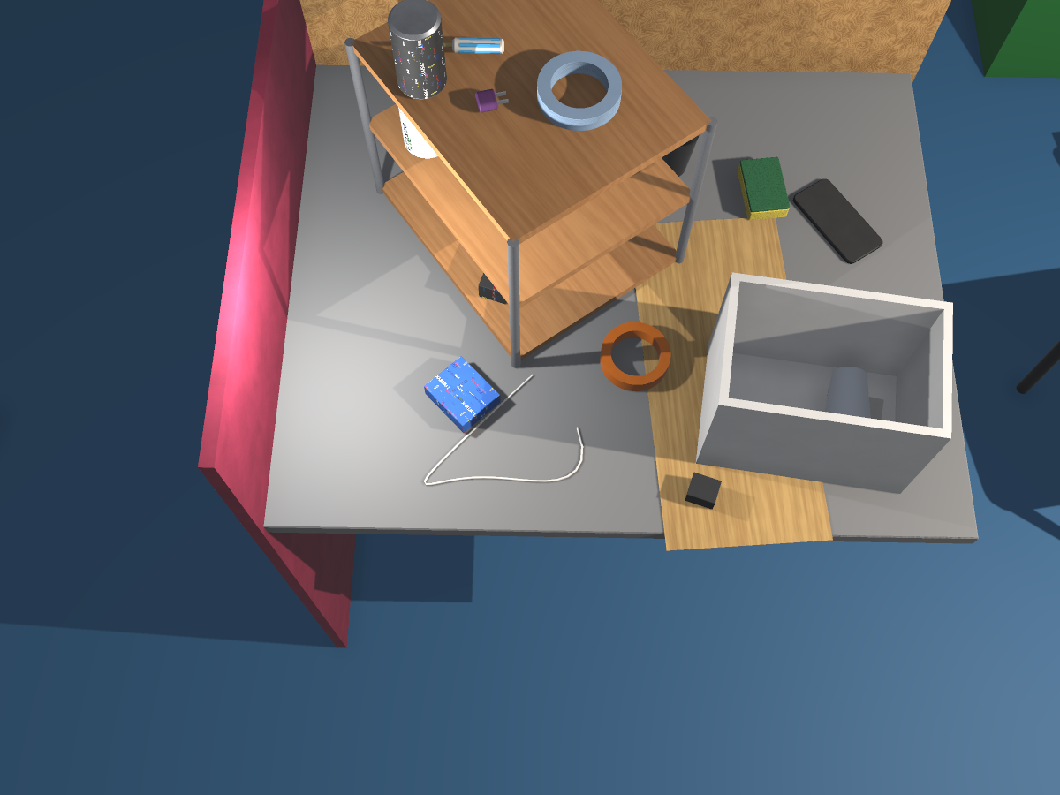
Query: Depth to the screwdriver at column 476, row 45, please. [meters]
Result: 1.52 m
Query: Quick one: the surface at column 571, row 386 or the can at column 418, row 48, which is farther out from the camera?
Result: The surface at column 571, row 386
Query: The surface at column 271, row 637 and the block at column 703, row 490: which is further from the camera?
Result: The surface at column 271, row 637
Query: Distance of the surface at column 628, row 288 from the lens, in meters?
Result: 1.79 m
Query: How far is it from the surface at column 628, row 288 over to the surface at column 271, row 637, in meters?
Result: 1.16 m
